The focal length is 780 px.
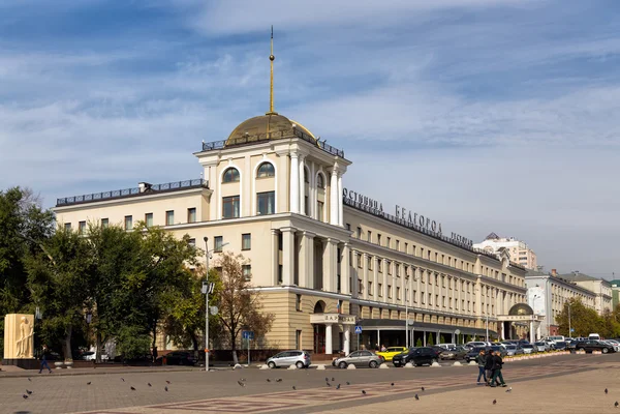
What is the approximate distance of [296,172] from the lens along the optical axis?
76875 millimetres

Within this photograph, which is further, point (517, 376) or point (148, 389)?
point (517, 376)

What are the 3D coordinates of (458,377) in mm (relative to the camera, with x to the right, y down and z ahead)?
(7917, 9076, 41781)

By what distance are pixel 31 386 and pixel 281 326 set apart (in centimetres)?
3889

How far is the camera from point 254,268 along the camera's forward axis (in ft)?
250

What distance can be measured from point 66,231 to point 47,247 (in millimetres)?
2143

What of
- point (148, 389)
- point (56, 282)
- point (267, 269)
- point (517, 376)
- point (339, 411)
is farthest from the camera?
point (267, 269)

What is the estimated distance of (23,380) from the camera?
42188 millimetres

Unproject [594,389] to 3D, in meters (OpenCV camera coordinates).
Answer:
(11.41, 7.31, 31.36)

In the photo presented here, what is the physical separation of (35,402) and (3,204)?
38402 mm

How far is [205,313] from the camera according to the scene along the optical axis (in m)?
65.9

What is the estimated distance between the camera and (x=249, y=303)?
69688 millimetres

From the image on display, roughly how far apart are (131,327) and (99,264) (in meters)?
5.60

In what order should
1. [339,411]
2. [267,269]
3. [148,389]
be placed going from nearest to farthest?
1. [339,411]
2. [148,389]
3. [267,269]

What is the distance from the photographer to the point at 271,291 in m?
74.6

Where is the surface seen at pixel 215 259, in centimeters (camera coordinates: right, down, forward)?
(-939, 518, 7775)

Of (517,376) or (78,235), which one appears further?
(78,235)

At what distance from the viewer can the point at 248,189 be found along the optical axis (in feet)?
259

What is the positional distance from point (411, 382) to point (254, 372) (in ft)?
59.3

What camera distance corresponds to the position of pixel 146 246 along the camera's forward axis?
209 ft

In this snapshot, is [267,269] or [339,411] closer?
[339,411]

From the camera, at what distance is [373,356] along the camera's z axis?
58.6m

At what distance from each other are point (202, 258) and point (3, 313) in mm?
22765
